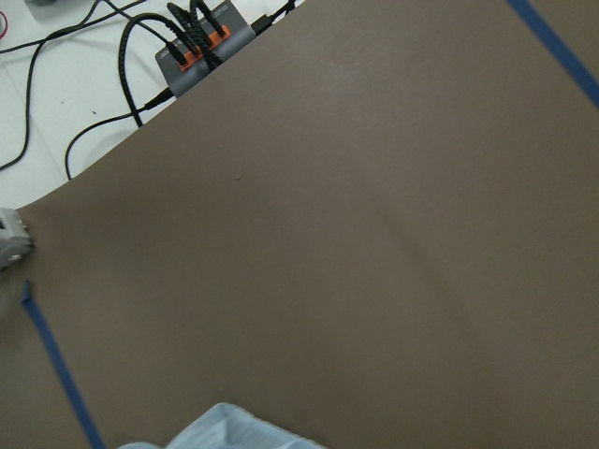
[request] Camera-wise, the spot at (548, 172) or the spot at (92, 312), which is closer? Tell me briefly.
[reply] Pretty sure it's the spot at (548, 172).
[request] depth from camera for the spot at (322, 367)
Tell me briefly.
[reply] Roughly 11.0 inches from the viewpoint.
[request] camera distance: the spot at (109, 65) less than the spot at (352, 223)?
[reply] No
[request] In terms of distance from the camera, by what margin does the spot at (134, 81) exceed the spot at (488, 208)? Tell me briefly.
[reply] That's about 7.1 inches.
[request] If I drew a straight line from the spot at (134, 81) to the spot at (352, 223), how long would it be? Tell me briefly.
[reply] The distance is about 11.9 inches.
